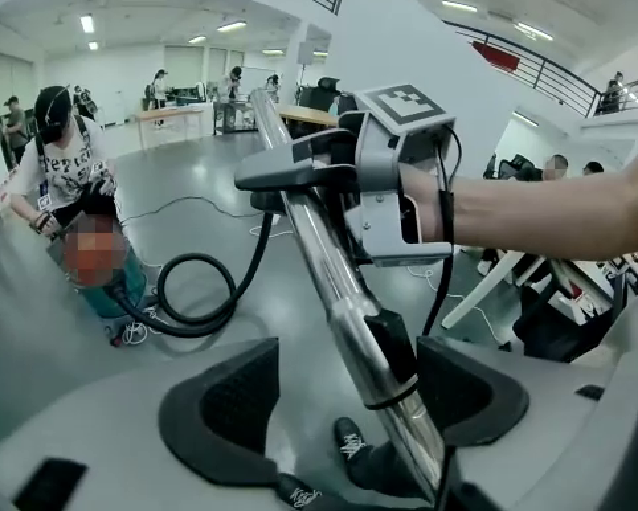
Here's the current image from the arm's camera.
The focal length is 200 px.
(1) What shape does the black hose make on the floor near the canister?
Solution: A round loop
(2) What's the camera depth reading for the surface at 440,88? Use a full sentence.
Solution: Seen from the camera, the surface at 440,88 lies at a depth of 2.40 m.
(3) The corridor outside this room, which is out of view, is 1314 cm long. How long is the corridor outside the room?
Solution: 1314 cm
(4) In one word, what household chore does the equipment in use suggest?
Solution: Vacuuming
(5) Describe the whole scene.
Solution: In a large white room with a shiny grey floor, a hand-held gripper device is up close beside a shiny metal tube. On the left, a person in a dark cap and a printed light T-shirt leans over a canister with a black hose attached. Other people, tables and equipment are in the background, and a railing runs along an upper level.
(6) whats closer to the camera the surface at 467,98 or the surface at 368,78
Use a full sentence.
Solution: Out of the surface at 467,98 and the surface at 368,78, closest to the camera is the surface at 467,98.
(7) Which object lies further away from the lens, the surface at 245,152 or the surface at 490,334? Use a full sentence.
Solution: As for the surface at 245,152 and the surface at 490,334, the farther away is the surface at 245,152.
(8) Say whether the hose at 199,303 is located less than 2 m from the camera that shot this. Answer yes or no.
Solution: Yes.
